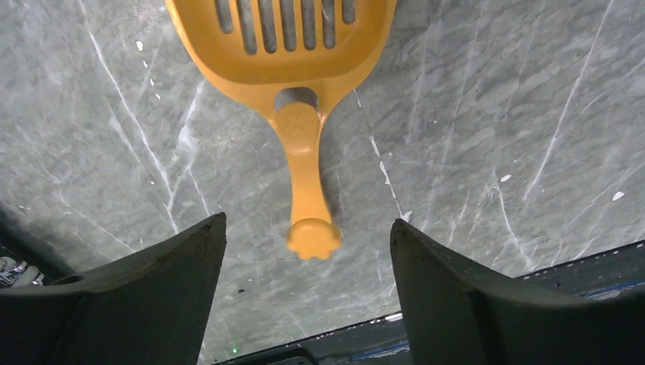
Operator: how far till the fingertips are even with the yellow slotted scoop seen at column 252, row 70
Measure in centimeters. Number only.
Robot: 8.1
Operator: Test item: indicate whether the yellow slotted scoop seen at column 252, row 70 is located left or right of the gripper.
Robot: left
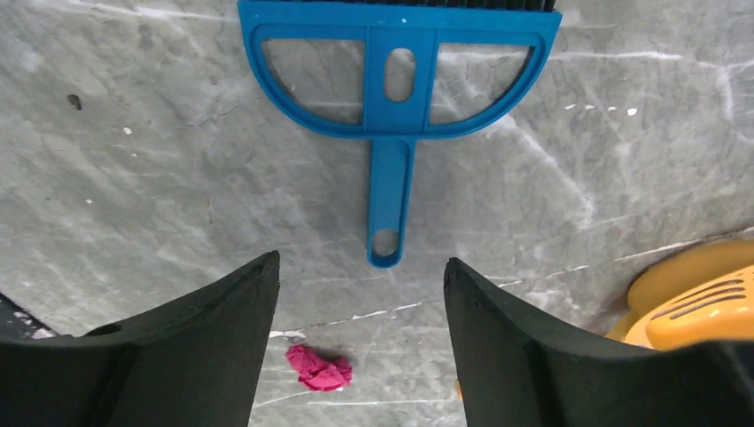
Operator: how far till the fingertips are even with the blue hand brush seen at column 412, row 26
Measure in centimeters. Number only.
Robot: 5.0
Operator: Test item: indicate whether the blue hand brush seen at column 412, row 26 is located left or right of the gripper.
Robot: right
